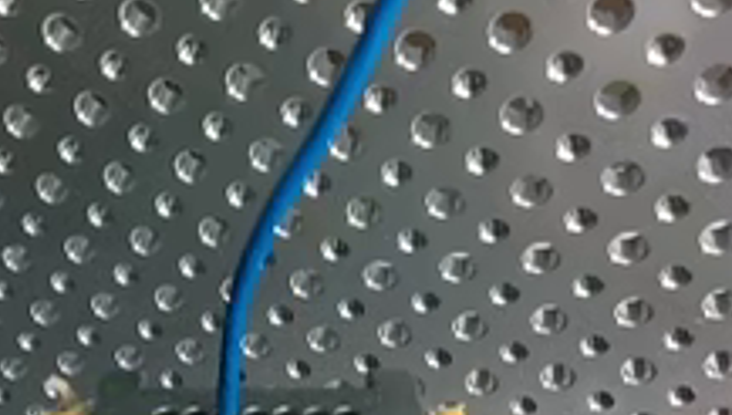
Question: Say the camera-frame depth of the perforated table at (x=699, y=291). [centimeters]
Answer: About 26.2 cm

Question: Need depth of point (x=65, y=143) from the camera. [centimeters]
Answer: About 25.6 cm

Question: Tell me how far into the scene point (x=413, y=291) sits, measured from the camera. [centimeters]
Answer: About 27.1 cm

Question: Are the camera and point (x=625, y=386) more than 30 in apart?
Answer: No

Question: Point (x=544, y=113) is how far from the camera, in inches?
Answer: About 9.4 in

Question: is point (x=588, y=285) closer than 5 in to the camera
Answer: No

